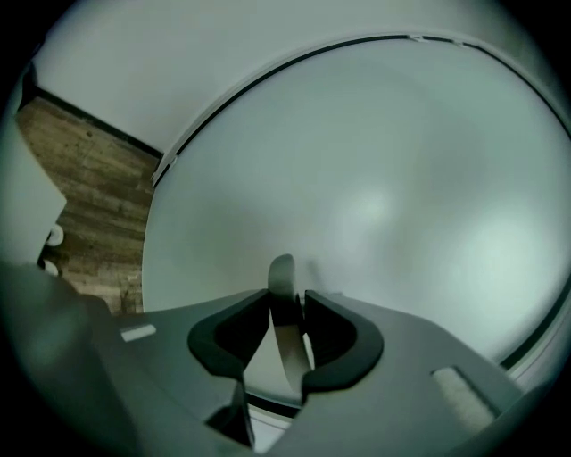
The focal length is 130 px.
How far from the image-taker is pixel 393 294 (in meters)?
0.113

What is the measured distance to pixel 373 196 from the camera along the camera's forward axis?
0.142 meters

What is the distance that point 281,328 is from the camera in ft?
0.282

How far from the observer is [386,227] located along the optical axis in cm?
13.1

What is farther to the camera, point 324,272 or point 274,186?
point 274,186

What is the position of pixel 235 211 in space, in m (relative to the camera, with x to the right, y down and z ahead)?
(-0.089, -0.028, 0.225)

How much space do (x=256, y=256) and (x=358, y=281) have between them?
0.441ft

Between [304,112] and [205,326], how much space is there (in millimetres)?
327

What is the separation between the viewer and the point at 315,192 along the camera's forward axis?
0.171 metres

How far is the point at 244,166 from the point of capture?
0.810ft

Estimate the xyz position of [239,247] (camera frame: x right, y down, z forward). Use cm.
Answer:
(-7.4, 3.2, 20.1)

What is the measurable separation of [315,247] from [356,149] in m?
0.146

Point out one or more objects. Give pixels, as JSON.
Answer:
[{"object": "handle", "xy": [282, 277]}]

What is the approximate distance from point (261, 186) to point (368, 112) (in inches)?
8.62

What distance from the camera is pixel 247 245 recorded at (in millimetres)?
196

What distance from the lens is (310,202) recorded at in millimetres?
171

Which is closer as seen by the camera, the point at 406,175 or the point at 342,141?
the point at 406,175

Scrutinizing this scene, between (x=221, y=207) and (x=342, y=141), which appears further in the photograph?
(x=221, y=207)
